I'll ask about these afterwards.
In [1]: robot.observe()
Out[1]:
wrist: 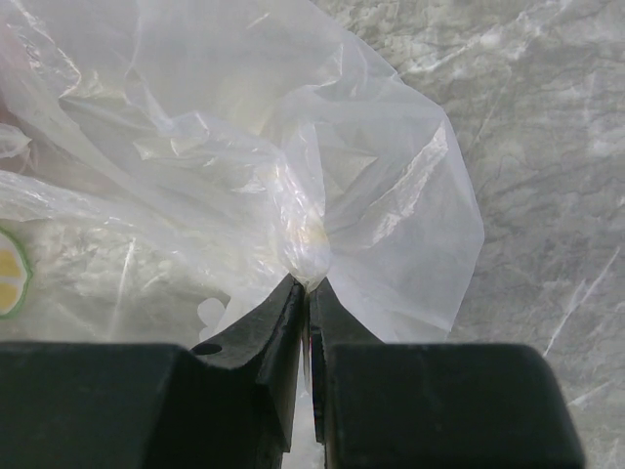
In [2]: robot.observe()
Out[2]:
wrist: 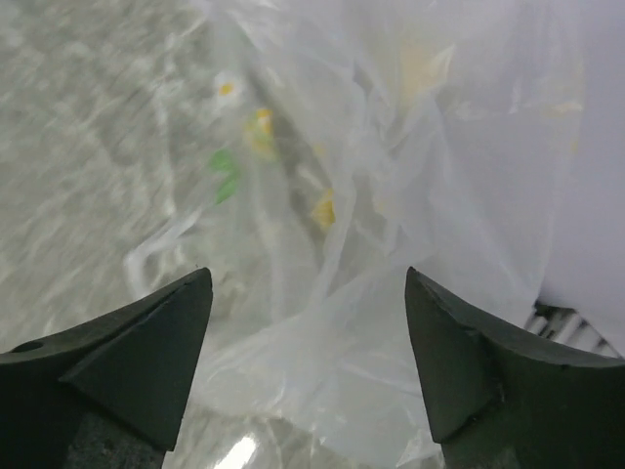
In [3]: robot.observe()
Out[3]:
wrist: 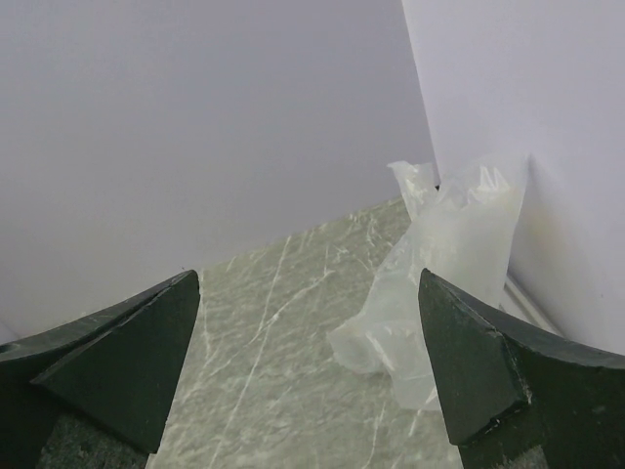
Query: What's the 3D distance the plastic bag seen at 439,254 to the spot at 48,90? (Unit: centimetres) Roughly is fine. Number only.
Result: 79
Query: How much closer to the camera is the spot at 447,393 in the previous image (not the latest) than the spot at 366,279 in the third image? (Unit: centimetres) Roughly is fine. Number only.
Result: 63
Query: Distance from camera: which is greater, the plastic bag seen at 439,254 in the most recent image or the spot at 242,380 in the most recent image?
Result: spot at 242,380 in the most recent image
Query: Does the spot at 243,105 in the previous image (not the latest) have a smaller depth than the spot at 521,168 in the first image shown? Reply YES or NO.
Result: NO
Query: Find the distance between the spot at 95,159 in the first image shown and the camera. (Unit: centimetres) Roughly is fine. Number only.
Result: 21
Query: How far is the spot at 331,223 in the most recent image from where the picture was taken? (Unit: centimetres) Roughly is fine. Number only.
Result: 94
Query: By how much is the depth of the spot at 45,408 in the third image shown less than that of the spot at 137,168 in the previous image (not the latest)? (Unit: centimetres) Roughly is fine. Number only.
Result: 29
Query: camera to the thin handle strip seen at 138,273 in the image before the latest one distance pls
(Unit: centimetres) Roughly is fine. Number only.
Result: 34
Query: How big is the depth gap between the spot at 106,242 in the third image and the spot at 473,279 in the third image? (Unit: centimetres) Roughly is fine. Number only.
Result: 51
